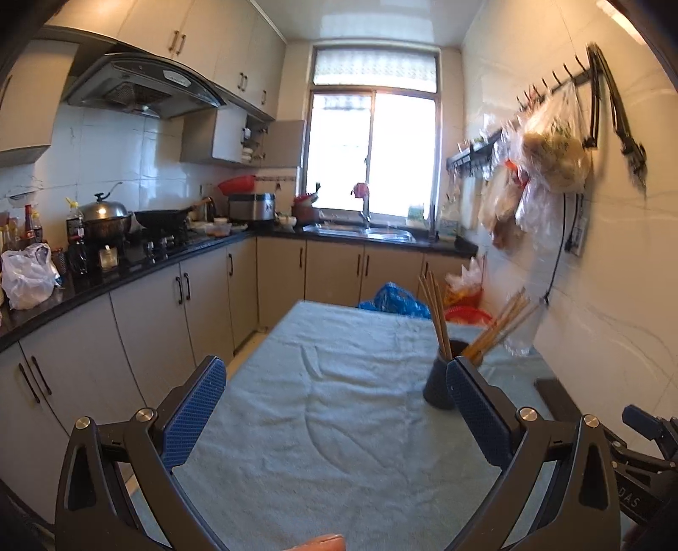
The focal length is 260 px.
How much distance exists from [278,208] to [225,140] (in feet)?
2.598

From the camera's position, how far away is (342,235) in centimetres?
160.4

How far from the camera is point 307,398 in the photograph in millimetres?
390

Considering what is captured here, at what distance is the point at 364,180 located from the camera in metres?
2.036

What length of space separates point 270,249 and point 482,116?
1705mm

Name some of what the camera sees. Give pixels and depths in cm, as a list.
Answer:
- cup (438, 385): 37.6 cm
- cloth (321, 424): 34.2 cm

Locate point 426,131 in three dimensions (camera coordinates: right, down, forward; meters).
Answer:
(0.747, -1.264, 1.828)

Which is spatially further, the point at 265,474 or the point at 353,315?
the point at 353,315

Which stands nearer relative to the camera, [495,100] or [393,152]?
[495,100]

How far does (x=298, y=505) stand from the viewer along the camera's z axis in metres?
0.210

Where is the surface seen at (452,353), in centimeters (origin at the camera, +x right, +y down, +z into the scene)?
(19.8, 12.2, 40.4)

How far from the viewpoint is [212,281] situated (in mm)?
1245

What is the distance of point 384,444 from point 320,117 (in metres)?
2.356

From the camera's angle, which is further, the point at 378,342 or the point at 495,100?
the point at 495,100

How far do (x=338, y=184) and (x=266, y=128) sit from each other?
2.706ft

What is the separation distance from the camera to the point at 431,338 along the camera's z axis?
0.614 metres

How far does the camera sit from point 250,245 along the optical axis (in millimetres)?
1607

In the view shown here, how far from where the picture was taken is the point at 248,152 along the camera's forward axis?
188.0cm
